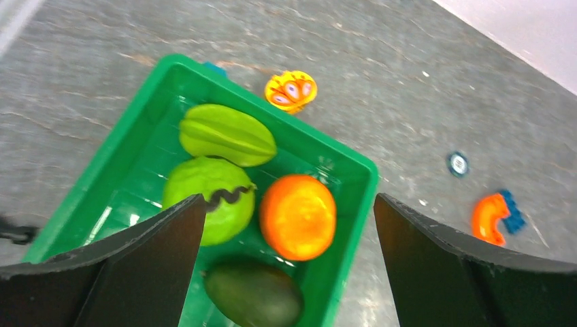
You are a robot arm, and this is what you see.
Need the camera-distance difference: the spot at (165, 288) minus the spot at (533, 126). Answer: -0.424 m
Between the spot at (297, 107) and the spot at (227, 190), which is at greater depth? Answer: the spot at (297, 107)
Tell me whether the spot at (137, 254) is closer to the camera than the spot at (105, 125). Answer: yes
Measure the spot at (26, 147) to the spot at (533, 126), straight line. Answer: 0.726 m
